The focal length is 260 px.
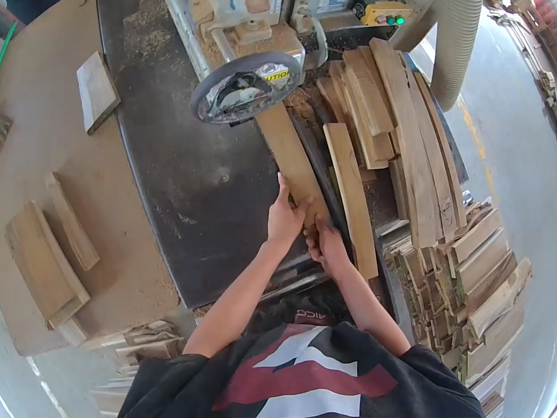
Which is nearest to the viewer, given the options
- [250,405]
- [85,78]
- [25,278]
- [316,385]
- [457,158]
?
[250,405]

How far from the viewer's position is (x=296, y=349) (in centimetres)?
32.6

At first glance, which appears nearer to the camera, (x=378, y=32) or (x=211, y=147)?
(x=211, y=147)

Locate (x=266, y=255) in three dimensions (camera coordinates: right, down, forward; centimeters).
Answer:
(-2.2, 8.7, 48.6)

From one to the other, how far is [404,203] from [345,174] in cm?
18.8

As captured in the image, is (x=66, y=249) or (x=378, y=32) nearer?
(x=66, y=249)

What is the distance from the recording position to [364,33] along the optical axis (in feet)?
2.269

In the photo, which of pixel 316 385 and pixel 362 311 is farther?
pixel 362 311

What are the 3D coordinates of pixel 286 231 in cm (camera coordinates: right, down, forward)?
(1.6, 4.3, 50.9)

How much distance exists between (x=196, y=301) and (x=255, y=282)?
218mm

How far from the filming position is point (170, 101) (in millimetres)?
588

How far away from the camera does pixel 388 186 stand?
634 mm

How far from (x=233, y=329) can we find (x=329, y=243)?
254mm

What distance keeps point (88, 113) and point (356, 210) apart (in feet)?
2.431

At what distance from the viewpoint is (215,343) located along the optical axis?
40.0cm

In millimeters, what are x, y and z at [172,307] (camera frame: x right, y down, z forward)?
(-258, 244, 579)

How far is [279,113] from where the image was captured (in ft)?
1.929

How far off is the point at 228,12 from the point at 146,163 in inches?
15.60

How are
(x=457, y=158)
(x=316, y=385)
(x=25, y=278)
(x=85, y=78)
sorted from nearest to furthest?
(x=316, y=385) → (x=25, y=278) → (x=85, y=78) → (x=457, y=158)

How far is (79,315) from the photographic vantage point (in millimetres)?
536

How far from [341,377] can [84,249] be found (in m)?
0.655

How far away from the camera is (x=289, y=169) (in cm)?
58.2

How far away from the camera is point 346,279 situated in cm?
49.2
